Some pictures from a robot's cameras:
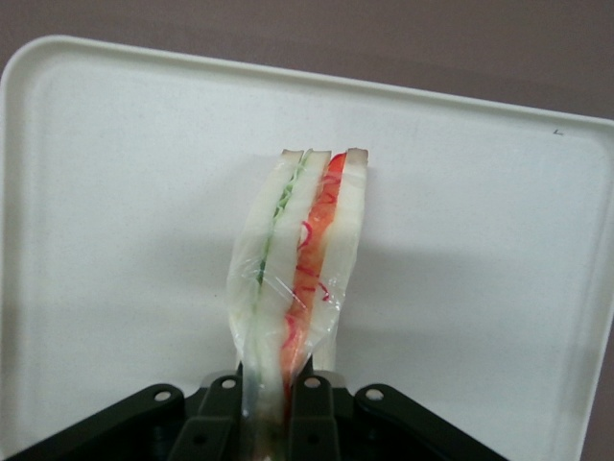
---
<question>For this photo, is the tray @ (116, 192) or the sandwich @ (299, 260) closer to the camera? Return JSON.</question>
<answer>{"answer": "sandwich"}</answer>
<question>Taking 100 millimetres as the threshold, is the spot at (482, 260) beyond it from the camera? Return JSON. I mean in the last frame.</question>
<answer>{"answer": true}</answer>
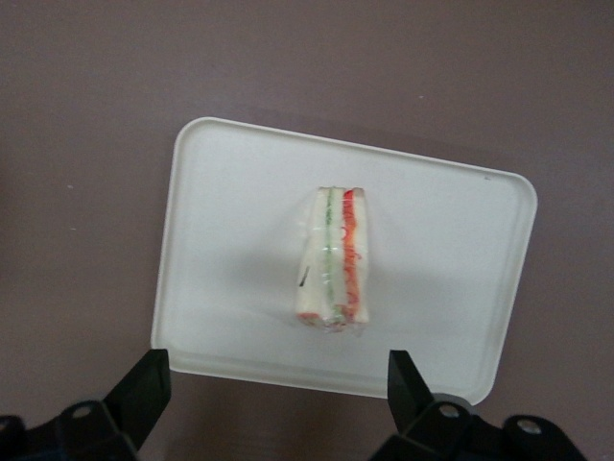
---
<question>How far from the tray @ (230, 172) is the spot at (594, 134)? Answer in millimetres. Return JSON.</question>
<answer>{"answer_mm": 385}</answer>
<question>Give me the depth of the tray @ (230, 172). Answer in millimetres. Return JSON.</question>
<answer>{"answer_mm": 375}</answer>
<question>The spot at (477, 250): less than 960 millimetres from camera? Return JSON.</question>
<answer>{"answer": true}</answer>
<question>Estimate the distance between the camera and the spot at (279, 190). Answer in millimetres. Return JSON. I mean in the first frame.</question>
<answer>{"answer_mm": 166}</answer>
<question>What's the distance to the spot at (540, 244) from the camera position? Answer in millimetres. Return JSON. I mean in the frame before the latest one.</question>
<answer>{"answer_mm": 241}</answer>
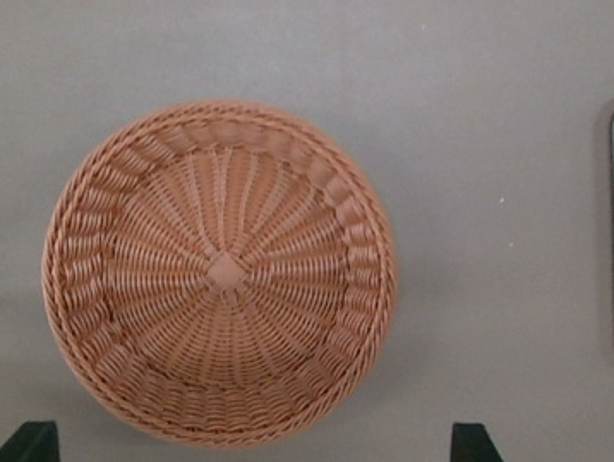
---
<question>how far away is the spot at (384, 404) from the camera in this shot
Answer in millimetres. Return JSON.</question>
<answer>{"answer_mm": 631}</answer>
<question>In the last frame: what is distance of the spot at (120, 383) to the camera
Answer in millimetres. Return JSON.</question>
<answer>{"answer_mm": 573}</answer>
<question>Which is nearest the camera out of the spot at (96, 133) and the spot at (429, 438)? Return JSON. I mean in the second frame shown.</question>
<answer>{"answer": "spot at (429, 438)"}</answer>
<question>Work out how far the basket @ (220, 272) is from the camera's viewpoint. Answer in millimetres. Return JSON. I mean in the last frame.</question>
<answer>{"answer_mm": 596}</answer>
